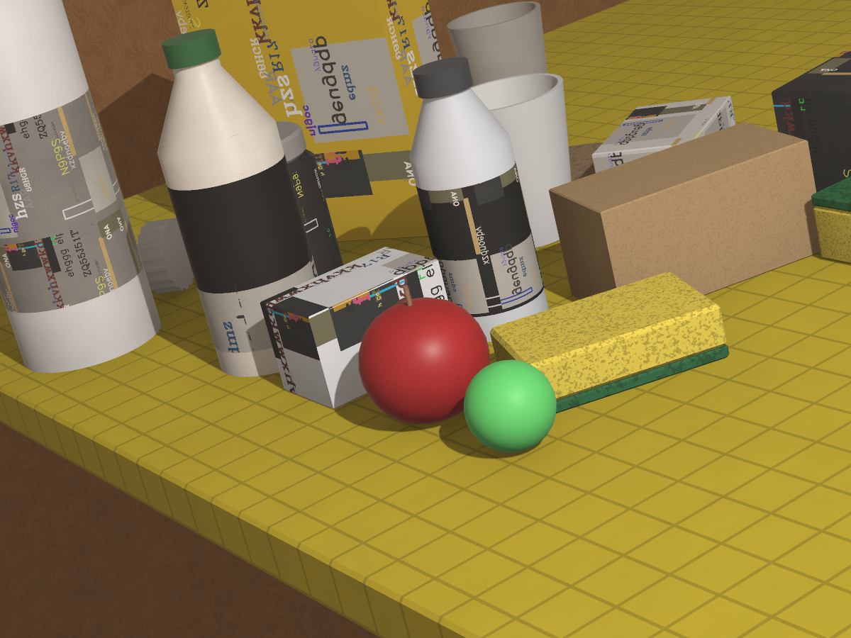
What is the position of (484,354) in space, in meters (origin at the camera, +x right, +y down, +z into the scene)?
(0.029, 0.017, 0.879)

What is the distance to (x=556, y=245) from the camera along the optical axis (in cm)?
110.1

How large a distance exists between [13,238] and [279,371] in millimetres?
188

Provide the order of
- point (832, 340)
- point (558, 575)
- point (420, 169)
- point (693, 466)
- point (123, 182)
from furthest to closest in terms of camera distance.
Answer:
1. point (123, 182)
2. point (420, 169)
3. point (832, 340)
4. point (693, 466)
5. point (558, 575)

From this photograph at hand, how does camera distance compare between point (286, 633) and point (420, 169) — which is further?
point (286, 633)

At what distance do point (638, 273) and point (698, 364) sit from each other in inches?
3.36

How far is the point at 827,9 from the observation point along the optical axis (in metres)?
1.497

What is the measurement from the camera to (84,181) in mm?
1070

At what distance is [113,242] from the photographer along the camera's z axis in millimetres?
1089

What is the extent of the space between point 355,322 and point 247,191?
3.94 inches

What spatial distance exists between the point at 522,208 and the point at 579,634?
34.1cm

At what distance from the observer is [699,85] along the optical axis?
136.9 cm

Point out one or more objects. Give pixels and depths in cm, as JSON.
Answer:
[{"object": "box", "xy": [339, 320], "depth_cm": 93.3}, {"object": "sponge", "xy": [617, 339], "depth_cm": 86.7}]

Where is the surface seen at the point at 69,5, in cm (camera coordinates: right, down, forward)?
(-28.5, -25.1, 145.3)

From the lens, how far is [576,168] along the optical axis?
1228 mm

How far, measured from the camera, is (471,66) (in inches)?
50.54

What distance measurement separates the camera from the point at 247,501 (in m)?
0.860

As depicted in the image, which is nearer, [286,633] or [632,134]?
[632,134]
